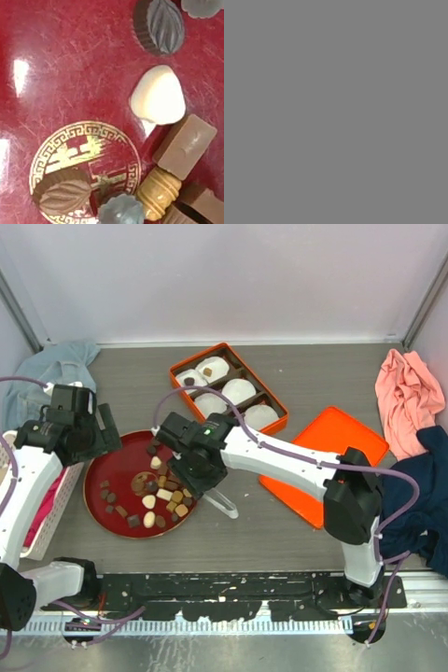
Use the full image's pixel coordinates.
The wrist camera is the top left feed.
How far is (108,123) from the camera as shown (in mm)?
310

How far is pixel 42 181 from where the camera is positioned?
30.1 centimetres

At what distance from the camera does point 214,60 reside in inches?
12.78

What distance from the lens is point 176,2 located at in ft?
1.018

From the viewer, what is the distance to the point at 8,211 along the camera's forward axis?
29.9 cm

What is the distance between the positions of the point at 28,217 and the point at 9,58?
98mm

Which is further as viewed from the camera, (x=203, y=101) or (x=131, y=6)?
(x=203, y=101)

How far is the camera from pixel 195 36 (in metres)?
0.318

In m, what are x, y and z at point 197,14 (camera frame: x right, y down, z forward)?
(0.045, -0.052, 0.298)

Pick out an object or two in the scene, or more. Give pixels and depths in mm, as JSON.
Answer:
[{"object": "chocolate", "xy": [158, 95], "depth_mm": 302}]

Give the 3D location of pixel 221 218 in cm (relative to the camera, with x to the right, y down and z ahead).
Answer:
(6.6, 6.7, 32.2)

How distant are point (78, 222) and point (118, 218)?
3.0 centimetres

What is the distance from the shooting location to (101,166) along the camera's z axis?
1.026 ft

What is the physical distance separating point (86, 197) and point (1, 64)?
93 mm

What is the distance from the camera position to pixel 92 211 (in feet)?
1.032

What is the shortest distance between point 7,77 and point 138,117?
0.270ft
